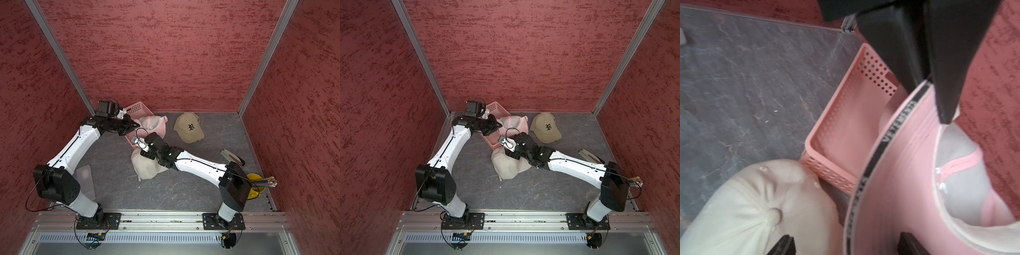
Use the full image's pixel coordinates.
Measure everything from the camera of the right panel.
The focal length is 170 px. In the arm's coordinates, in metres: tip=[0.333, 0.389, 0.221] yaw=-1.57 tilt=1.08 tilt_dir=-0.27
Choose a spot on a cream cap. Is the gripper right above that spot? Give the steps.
Cream cap: pixel (751, 224)
Going straight down, the gripper lands at: (782, 253)
Offset right in the image: about -0.050 m
Offset up in the image: about 0.016 m
Image right, in the arm's axes = (cos(yaw), sin(yaw)) = (cos(-1.57), sin(-1.57)) = (0.001, -1.000)
Image up, in the arm's axes = (-sin(yaw), cos(yaw)) = (1.000, 0.001)
Move = offset right * image right + offset up * image up = -0.050 * (0.001, -1.000) + 0.016 * (1.000, 0.001) = (0.016, 0.050) m
Target = tip + move = (0.333, 0.389) + (0.016, 0.050) = (0.349, 0.439) m
Length of the move = sqrt(0.016^2 + 0.050^2) = 0.052 m
Lined up (within 0.02 m)? 0.052 >= 0.02, so no
